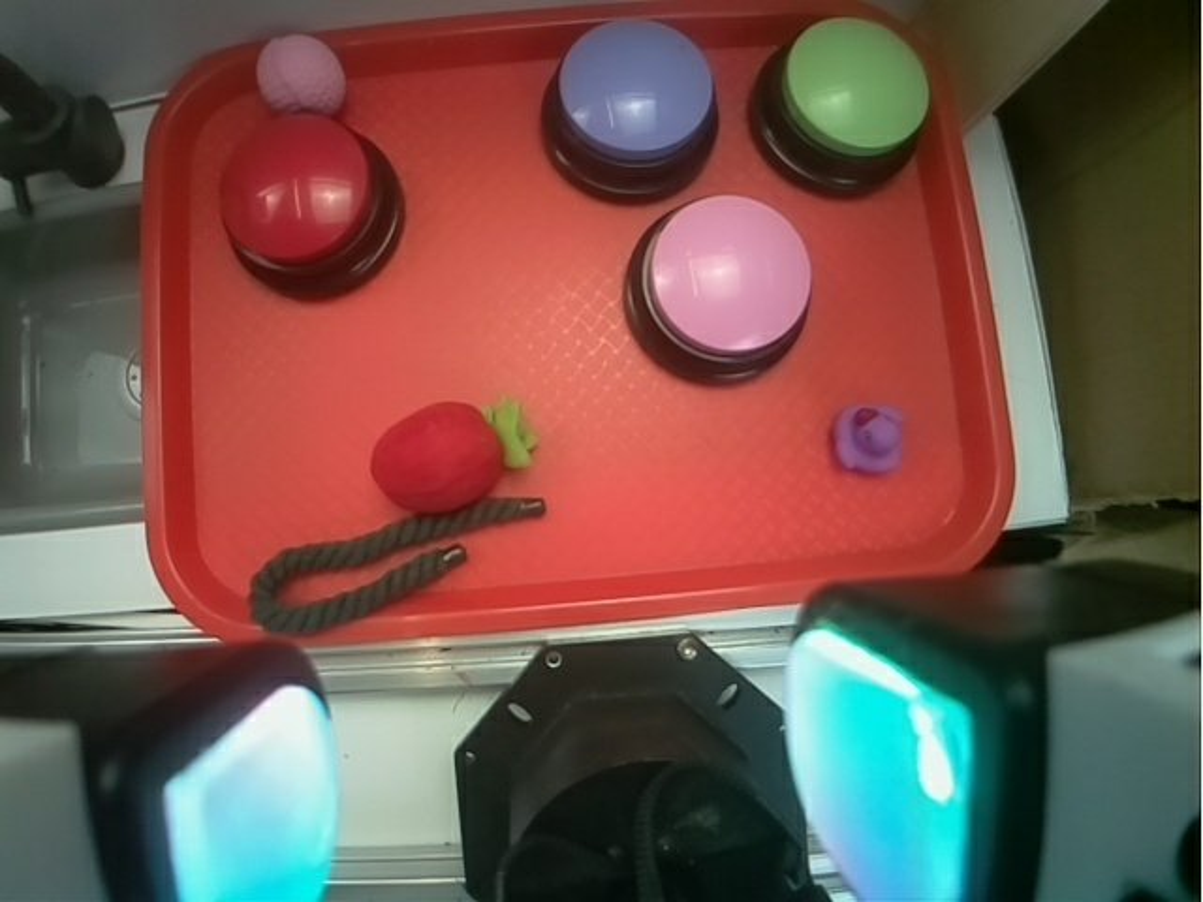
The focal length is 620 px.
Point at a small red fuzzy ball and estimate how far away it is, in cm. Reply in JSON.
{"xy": [437, 457], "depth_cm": 25.5}
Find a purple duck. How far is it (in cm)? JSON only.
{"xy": [869, 438], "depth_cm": 27.9}
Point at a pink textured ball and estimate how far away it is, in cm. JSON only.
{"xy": [303, 74], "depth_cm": 27.5}
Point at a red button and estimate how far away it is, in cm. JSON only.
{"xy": [297, 186], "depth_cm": 26.5}
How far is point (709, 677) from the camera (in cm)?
26.1
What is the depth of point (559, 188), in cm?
30.5
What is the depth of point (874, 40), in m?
0.28
